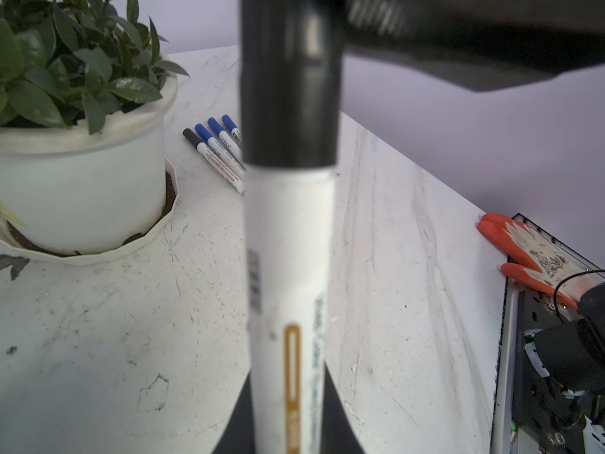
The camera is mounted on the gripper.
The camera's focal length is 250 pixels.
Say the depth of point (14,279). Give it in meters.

About 0.205 meters.

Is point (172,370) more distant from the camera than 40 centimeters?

Nope.

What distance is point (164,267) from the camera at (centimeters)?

About 25.2 centimeters.

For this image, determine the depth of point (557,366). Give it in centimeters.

About 30.8 centimeters.

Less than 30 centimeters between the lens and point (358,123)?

Nope.

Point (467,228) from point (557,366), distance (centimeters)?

About 21.3 centimeters.

